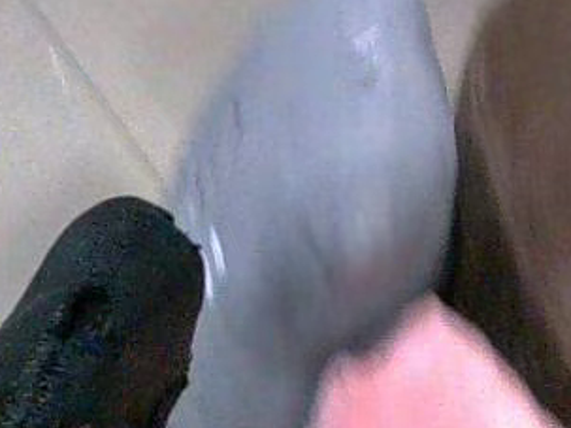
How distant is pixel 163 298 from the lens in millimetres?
89

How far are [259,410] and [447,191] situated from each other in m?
0.134

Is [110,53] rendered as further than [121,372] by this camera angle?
Yes

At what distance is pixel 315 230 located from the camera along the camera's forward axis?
29.3cm

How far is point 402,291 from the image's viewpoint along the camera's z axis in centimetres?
30.5

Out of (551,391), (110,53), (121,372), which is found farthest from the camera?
(110,53)

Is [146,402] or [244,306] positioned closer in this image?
[146,402]

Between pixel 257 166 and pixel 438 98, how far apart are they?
96 millimetres

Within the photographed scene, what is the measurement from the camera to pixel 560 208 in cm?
30.3

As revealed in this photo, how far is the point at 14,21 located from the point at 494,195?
88.3cm

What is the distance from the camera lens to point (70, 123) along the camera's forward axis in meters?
0.922

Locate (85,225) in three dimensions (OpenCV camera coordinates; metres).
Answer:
(-0.022, 0.001, 0.092)

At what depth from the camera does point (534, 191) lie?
12.40 inches

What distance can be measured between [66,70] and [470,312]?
0.763 metres

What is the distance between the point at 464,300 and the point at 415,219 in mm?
68

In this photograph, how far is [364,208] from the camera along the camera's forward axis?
288 mm

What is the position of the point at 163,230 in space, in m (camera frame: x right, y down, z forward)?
(-0.014, 0.002, 0.095)

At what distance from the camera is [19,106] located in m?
0.943

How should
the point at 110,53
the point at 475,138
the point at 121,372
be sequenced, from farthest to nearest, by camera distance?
the point at 110,53 → the point at 475,138 → the point at 121,372

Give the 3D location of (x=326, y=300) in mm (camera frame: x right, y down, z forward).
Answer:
(17, 33, 296)

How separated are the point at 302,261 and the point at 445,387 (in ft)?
0.234

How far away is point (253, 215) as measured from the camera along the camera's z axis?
0.325m
